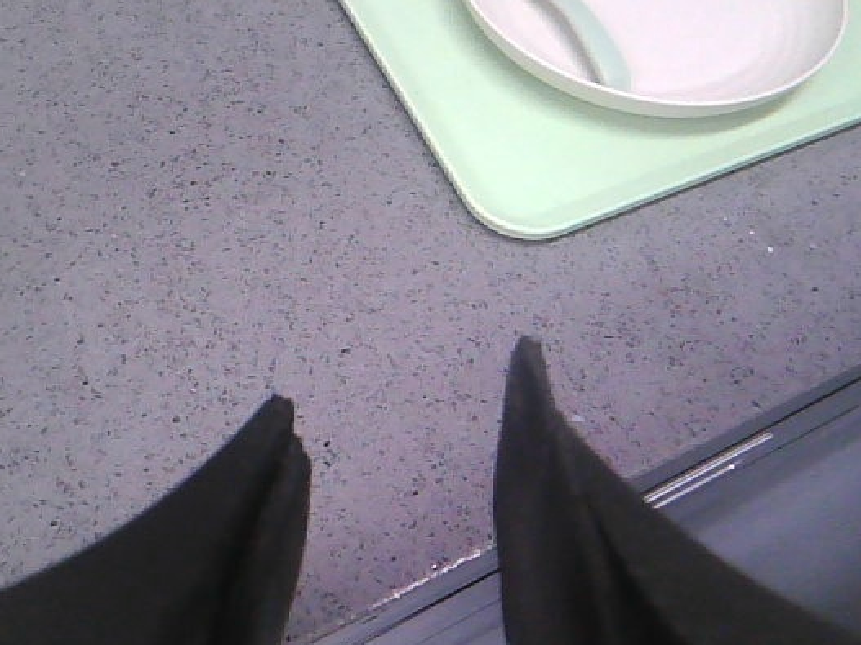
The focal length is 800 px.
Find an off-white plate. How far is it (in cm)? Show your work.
Pixel: (721, 10)
Opposite edges: (474, 18), (845, 18)
Size in the image = 845 - 474 = 371 px
True size ≈ 20.5 cm
Distance from the camera = focal length × true size / size in the image = 800 × 20.5 / 371 = 44.2 cm
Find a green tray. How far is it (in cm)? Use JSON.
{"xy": [543, 164], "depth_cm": 40.3}
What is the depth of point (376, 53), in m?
0.423
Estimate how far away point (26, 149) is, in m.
0.385
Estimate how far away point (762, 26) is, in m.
0.473
